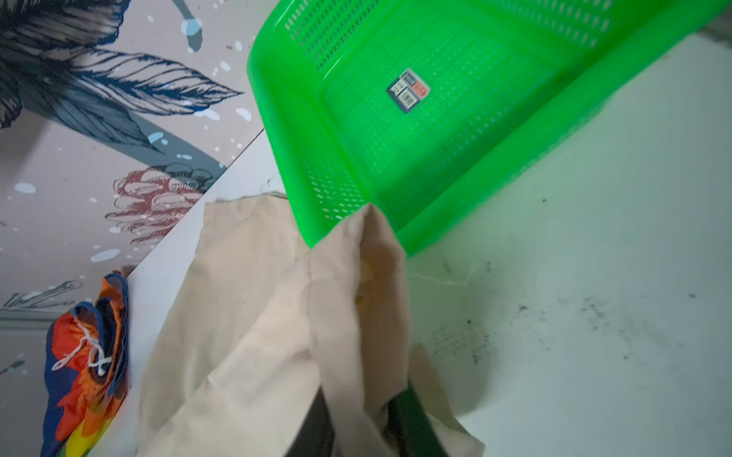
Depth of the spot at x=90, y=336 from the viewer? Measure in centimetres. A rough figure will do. approx. 49 cm
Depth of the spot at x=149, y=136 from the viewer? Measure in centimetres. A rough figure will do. approx. 46 cm
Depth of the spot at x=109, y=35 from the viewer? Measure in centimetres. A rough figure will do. approx. 35 cm
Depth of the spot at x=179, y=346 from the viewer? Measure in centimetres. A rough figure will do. approx. 36 cm
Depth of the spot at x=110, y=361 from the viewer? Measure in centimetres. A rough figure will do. approx. 46 cm
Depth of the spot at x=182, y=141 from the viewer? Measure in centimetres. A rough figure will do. approx. 48 cm
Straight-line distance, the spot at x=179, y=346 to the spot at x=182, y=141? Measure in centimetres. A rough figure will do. approx. 34 cm
